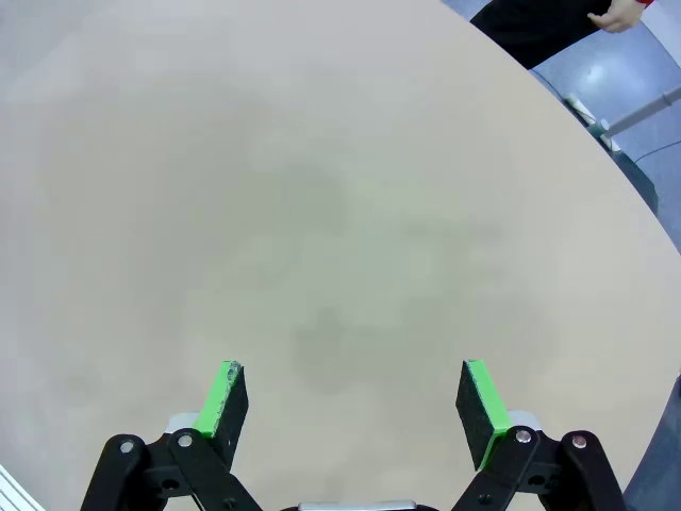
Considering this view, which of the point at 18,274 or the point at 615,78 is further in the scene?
the point at 615,78

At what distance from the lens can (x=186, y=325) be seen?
24.3 cm

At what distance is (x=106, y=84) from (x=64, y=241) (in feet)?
0.43

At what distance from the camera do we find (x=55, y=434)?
0.21 m

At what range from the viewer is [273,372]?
249 millimetres

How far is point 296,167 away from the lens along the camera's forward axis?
26.9 centimetres

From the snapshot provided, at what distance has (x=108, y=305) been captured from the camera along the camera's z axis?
0.769 ft

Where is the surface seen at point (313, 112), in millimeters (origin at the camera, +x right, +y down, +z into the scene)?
(-21, -114, 276)

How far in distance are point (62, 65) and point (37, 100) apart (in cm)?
3.9

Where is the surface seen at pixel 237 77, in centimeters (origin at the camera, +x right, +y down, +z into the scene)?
(-8.1, -14.5, 27.0)

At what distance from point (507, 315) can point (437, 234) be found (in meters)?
0.09

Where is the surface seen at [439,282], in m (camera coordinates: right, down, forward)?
(0.073, 0.015, 0.277)

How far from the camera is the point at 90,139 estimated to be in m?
0.24

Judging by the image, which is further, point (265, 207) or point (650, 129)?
point (650, 129)

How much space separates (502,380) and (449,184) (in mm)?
160

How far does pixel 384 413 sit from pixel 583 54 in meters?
2.19

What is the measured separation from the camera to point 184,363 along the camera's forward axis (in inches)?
9.44

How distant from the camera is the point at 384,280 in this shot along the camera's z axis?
0.27 m

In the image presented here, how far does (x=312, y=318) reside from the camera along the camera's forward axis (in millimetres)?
258

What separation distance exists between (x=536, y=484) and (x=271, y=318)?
193 mm
